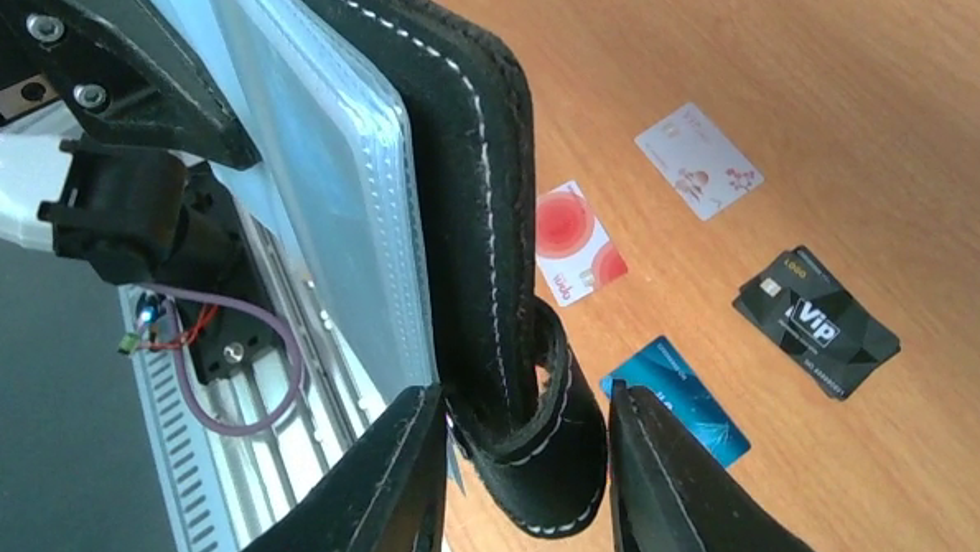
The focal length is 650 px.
Carrying the red circle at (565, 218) to the black card at (796, 300) means a horizontal move to the right in the frame.
The blue card at (656, 368) is the target; the vertical direction the red circle needs to travel in the image is down.
Side of the gripper the blue card at (656, 368) is on (as seen in the image): right
